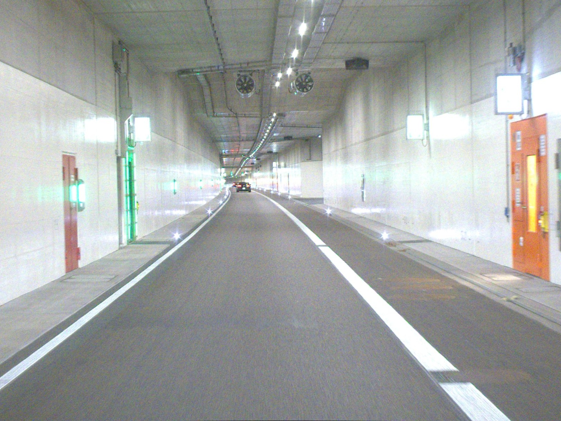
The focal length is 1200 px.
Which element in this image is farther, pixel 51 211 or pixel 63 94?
pixel 63 94

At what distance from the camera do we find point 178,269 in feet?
69.2

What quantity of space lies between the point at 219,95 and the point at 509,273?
3832 centimetres

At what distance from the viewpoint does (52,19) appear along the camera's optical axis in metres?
18.3

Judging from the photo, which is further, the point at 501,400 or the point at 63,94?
the point at 63,94

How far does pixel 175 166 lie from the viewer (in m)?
41.5

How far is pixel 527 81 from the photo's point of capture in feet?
61.2

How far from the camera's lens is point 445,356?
10.7m

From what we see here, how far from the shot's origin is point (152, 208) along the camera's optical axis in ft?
107

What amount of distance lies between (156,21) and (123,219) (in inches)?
172

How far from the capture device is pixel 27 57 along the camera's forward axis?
16.1 meters

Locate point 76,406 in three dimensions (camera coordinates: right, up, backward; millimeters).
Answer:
(-1398, -1335, -8233)

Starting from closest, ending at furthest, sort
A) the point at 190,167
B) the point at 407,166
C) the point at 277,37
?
1. the point at 277,37
2. the point at 407,166
3. the point at 190,167

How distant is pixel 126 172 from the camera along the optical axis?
93.1 ft

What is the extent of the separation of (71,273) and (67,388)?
1050cm

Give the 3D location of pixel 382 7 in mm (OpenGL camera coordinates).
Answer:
(2038, 4025, -23979)

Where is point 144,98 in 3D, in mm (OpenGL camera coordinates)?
(-3547, 2908, -31265)

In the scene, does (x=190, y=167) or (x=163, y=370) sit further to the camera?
(x=190, y=167)

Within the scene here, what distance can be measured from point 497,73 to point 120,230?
859 centimetres

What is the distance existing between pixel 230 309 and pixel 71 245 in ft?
17.9

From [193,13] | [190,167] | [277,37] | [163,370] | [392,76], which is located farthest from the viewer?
[190,167]

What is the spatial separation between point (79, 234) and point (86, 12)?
4117mm

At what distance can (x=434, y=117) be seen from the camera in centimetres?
2996
